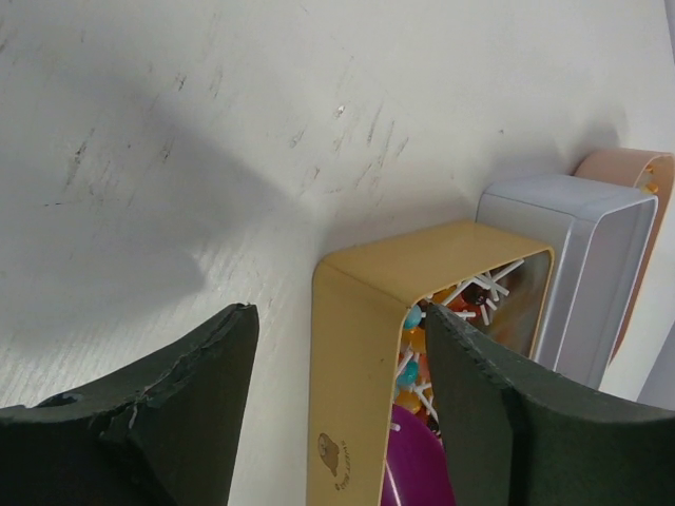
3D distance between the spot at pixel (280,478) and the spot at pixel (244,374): 12.7 centimetres
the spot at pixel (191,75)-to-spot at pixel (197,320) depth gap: 2.8 centimetres
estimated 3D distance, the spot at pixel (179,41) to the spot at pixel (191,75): 1.0 centimetres
